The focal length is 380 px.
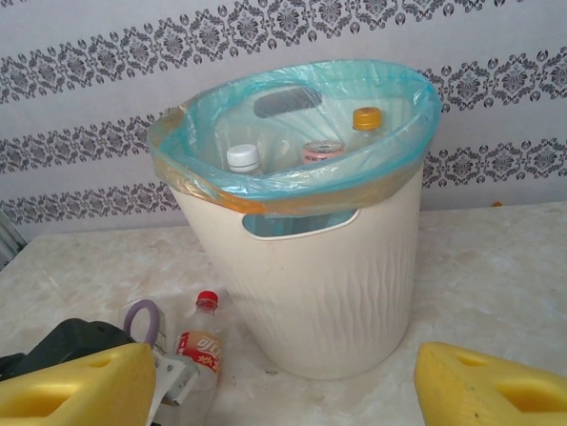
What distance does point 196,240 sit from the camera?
0.728 m

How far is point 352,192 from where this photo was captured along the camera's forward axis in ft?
0.855

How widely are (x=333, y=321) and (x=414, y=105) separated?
0.213 meters

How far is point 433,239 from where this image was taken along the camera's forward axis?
1.944 ft

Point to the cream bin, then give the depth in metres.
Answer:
(330,273), 0.320 metres

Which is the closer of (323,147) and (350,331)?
(350,331)

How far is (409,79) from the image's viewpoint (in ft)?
1.168

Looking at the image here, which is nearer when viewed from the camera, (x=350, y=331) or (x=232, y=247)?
(x=232, y=247)

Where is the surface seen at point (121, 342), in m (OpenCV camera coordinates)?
(-0.123, 0.098, 0.281)

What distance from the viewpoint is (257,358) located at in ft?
1.607

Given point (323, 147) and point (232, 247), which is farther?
point (323, 147)

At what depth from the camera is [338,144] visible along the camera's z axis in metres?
0.474

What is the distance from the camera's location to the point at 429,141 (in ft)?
0.918

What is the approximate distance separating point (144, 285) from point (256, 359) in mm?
275

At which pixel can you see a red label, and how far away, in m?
(201, 344), 0.471 m

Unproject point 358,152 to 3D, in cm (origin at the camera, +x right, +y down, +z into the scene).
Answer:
(5.2, -4.2, 25.8)

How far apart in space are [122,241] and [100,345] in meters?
0.566

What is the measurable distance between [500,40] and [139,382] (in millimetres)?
585

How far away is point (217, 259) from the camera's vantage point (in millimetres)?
358
